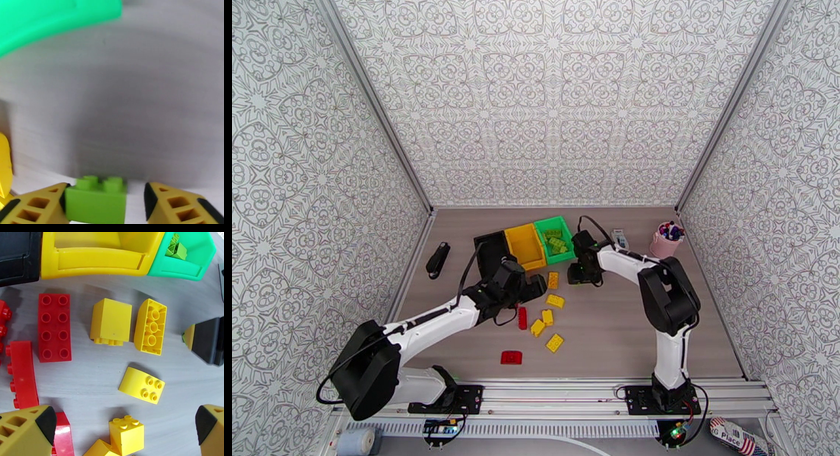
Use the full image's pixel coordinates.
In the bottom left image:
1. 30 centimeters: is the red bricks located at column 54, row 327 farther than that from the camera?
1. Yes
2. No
2
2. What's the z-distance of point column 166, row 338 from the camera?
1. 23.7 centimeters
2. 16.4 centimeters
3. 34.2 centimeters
1
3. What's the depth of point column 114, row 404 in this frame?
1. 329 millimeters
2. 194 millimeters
2
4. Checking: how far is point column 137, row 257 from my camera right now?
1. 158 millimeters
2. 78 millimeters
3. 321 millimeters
1
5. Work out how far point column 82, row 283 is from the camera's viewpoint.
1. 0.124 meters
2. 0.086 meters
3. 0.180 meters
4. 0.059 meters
3
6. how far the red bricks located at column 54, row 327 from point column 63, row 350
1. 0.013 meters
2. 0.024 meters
2
